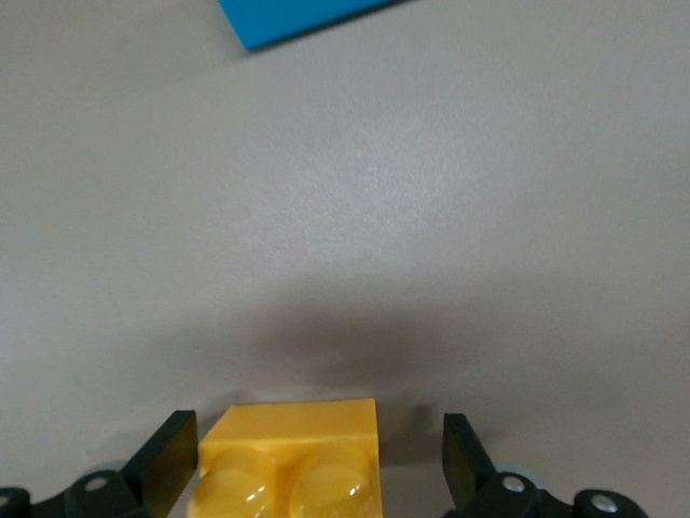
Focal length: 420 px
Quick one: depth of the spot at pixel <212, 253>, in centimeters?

approx. 17.8 centimeters

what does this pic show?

A close view of a black gripper around a yellow toy brick on a grey surface, with a bit of a blue object at the top.

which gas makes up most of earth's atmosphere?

Nitrogen, about 78%

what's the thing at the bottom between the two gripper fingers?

It's a yellow toy building brick with round studs.

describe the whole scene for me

A yellow studded toy brick sits between two black gripper fingers at the bottom of the view, over a plain light grey surface. Part of a flat-looking blue object pokes in at the top edge. The surface between them is empty apart from a soft shadow and a patch of glare.

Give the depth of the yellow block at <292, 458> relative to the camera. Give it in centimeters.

approx. 14.1 centimeters

